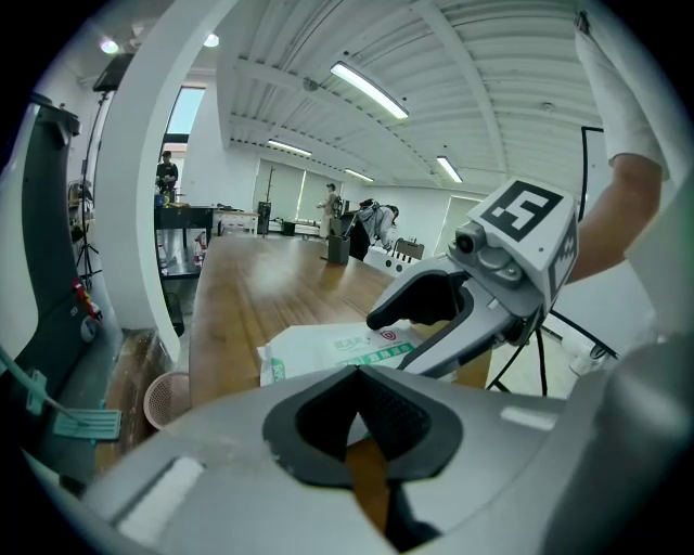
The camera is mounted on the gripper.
Is pixel column 308, row 395 farther from the camera than pixel column 483, row 192, or is it the other way around? Answer in a sentence.
Pixel column 483, row 192 is the farther one.
Depth of pixel column 240, row 183 from the viewer, in m? Answer in a sentence.
The camera is 4.04 m from pixel column 240, row 183.
Camera distance of pixel column 236, row 155, in m? Answer in a sentence.
It's 3.61 m away.
Give the depth of pixel column 370, row 255 relative to the camera. (in m) Tell me briefly.
Looks like 2.58 m.
Depth estimate for pixel column 382, row 285, please. (in m) Tell me briefly.
0.51 m.
If I'm looking through this camera, how far away is pixel column 331, row 346, in m? Answer in a sentence.
It's about 0.14 m away.
How far is it from pixel column 308, row 395 over to pixel column 483, row 192, in m? Tell me briefly.
About 5.11 m.
